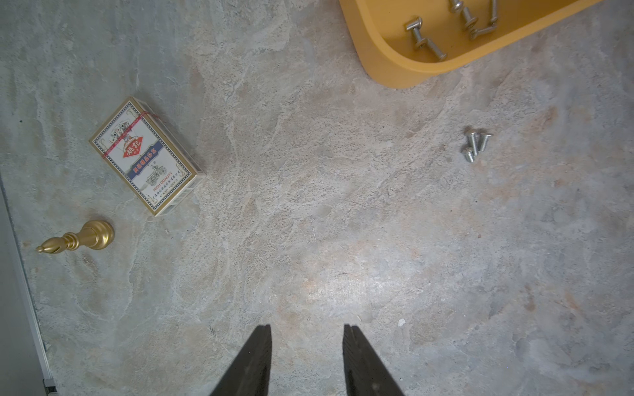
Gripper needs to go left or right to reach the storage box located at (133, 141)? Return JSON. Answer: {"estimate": "left"}
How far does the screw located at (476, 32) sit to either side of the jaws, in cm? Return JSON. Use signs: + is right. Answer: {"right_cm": 14.4}
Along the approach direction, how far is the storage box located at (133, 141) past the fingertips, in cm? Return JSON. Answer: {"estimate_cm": 14.1}
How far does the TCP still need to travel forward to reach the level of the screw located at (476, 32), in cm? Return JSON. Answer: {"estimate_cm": 17.2}
